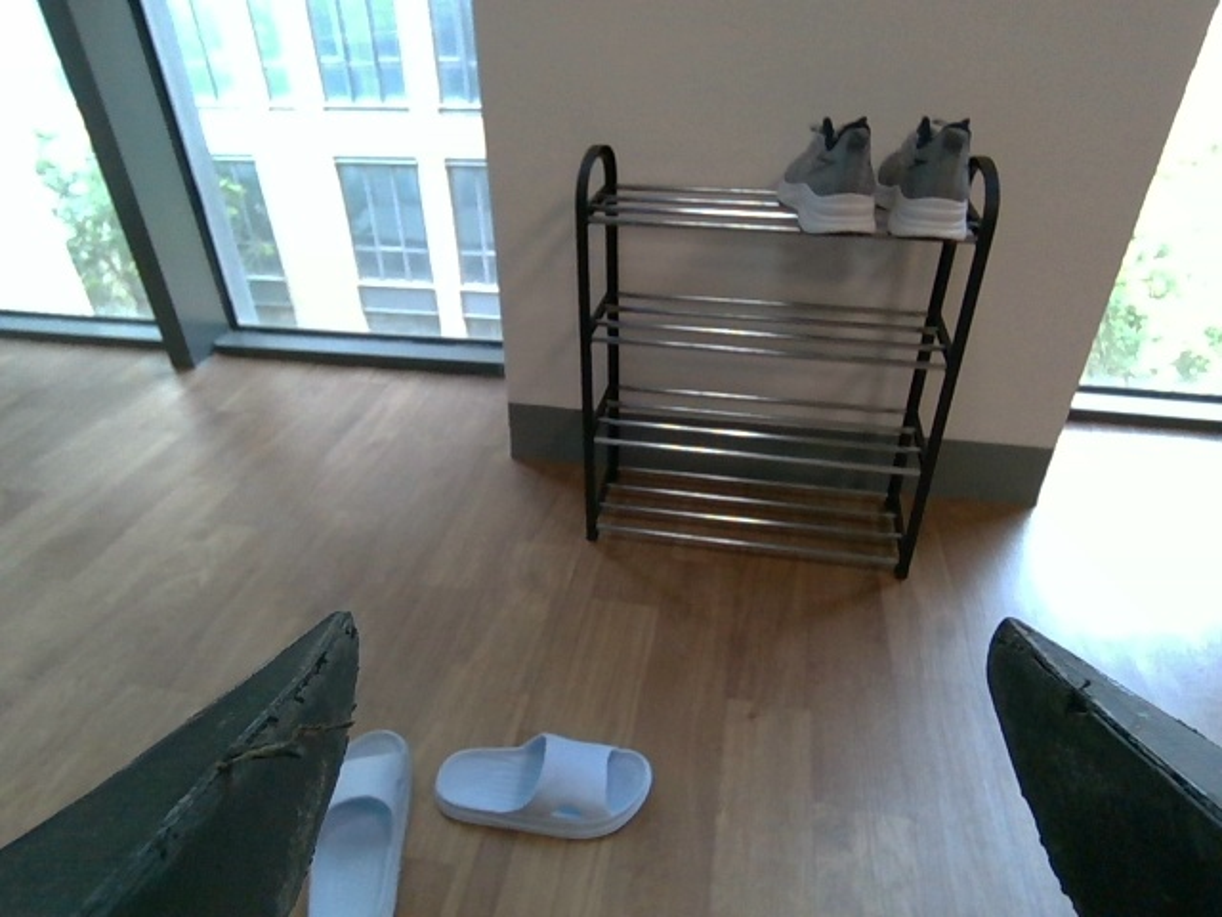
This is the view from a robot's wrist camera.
[request] how long the slide is?
[reply] My estimate is 220 millimeters.
